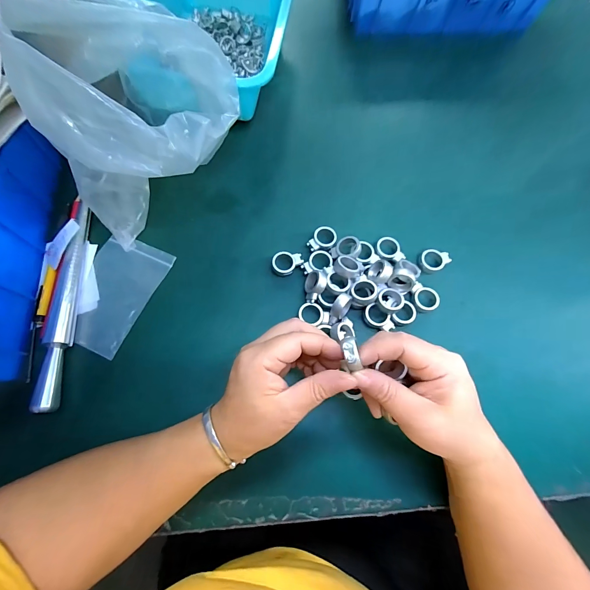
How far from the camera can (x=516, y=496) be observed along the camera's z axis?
22.0 cm

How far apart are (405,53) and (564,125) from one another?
24.6 cm

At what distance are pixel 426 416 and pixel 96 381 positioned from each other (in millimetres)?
297

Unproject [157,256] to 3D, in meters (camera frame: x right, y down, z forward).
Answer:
(-0.154, -0.042, 0.321)

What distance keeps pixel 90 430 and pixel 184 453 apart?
0.451ft

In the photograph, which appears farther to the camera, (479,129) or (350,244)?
(479,129)

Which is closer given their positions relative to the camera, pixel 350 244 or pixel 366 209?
pixel 350 244

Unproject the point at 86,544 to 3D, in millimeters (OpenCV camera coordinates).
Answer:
(-135, 160, 178)

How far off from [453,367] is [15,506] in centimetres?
31.4

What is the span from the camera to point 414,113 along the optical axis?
1.431 feet

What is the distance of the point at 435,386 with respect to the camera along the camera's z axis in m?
0.216

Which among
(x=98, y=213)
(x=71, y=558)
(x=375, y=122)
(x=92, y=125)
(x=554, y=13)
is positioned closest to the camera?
(x=71, y=558)

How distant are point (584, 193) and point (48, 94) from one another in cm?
57.0

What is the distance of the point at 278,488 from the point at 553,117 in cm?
60.1

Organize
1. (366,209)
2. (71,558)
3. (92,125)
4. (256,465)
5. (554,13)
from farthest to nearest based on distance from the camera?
(554,13)
(366,209)
(256,465)
(92,125)
(71,558)

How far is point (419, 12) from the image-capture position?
17.94 inches

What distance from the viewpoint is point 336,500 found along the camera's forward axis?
0.859 feet

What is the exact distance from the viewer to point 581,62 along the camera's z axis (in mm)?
506

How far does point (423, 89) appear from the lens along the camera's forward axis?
0.448 meters

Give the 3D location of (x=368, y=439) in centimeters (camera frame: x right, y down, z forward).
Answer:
(6.6, 13.5, 28.0)

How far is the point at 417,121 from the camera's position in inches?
17.03

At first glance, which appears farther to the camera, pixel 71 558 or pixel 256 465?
pixel 256 465

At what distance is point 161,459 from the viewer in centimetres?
20.7
